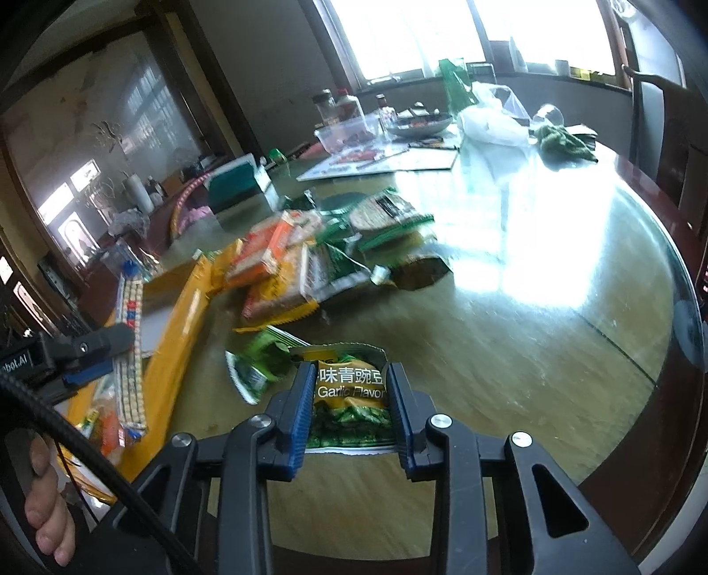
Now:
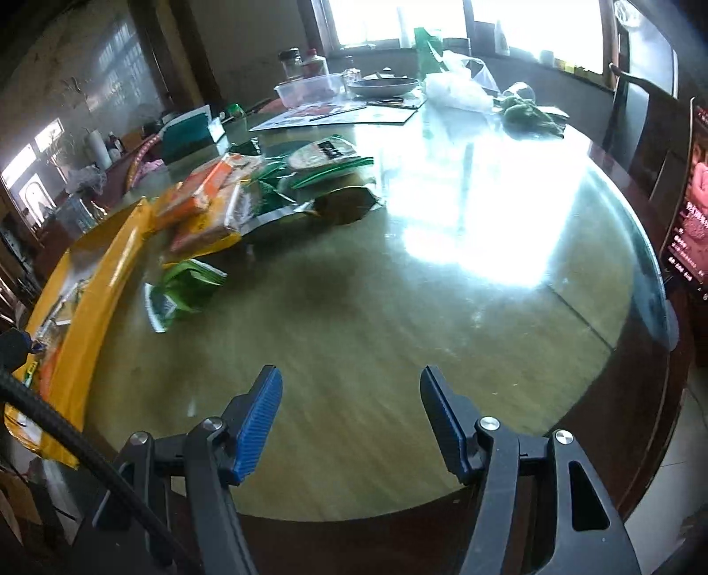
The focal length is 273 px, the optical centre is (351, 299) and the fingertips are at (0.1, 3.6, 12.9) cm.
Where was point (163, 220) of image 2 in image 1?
[230, 282]
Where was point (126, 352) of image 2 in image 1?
[201, 409]
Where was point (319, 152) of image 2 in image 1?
[379, 209]
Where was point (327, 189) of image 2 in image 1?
[394, 250]
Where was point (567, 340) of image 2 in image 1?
[616, 380]
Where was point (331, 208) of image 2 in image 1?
[407, 277]
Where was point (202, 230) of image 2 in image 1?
[276, 297]
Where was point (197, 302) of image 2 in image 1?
[282, 370]
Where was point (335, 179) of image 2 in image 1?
[399, 238]
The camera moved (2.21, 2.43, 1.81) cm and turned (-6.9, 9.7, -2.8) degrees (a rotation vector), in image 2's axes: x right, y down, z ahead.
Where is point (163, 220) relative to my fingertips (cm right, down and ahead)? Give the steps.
Match in image 1: (230, 282)
Lens distortion: too large to triangulate
Depth by eye ≈ 21.1 cm
Right of the camera ≈ -18.3 cm
Down from the camera ≈ -7.7 cm
From the fingertips = (right, down, depth) - fingertips = (-18.3, -7.7, 21.1) - (0.1, 3.6, 12.9) = (-18.4, -11.3, 8.2) cm
If I closed now, would that point be between the fingertips? no
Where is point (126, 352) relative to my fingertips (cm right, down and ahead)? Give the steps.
Match in image 1: (201, 409)
Lens distortion: too large to triangulate
Depth by eye ≈ 20.1 cm
Right of the camera ≈ -22.5 cm
Down from the camera ≈ 5.3 cm
From the fingertips = (right, down, depth) - fingertips = (-22.5, 5.3, 20.1) - (0.1, 3.6, 12.9) = (-22.6, 1.7, 7.2) cm
If I closed now, would that point be between the fingertips? no
